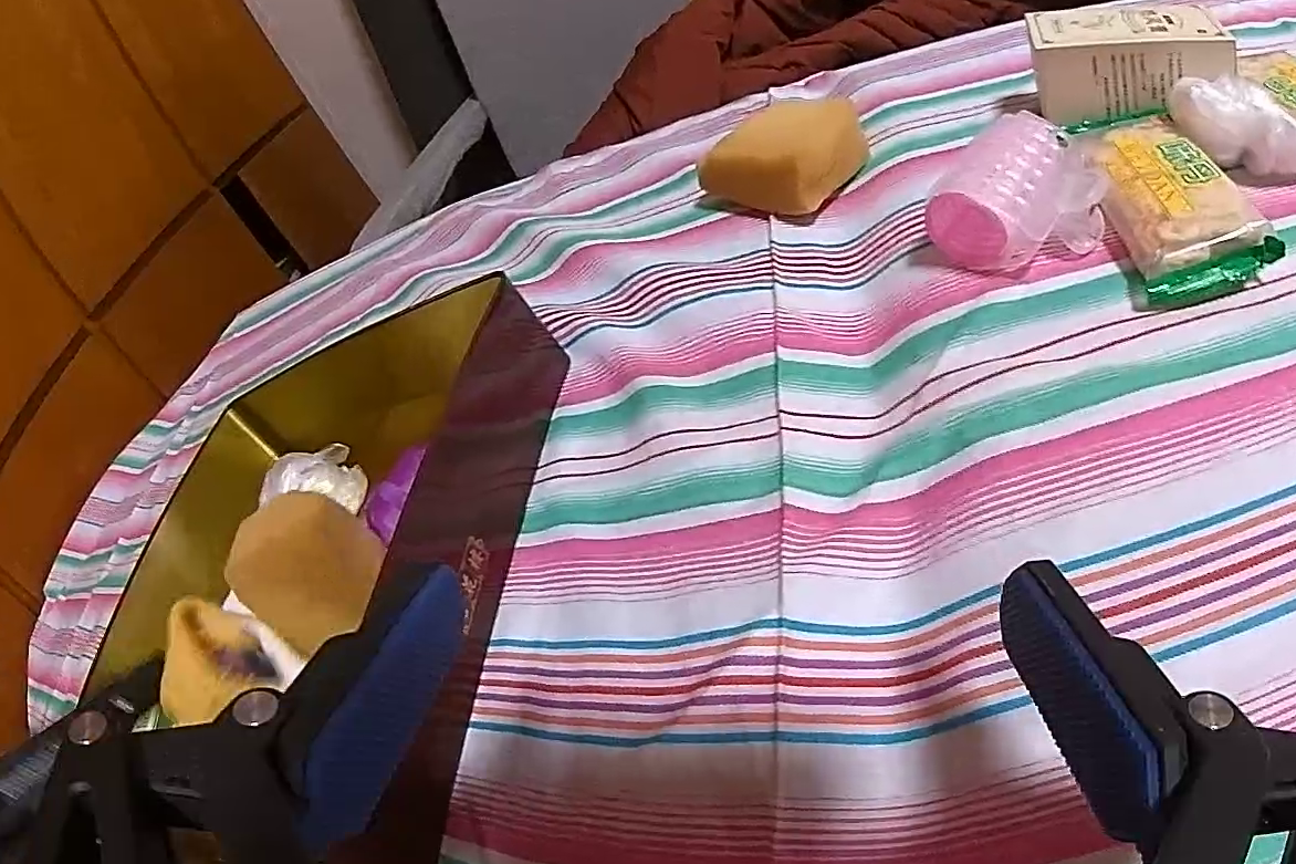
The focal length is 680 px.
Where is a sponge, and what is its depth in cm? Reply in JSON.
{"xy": [785, 152], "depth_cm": 29.3}
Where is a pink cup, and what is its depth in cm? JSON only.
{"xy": [995, 190], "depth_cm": 21.3}
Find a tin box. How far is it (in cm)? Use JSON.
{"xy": [503, 434], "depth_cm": 24.7}
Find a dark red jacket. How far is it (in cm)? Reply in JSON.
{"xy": [910, 2], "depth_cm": 49.0}
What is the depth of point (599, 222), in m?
0.389
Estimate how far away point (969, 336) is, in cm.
21.5
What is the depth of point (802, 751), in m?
0.144
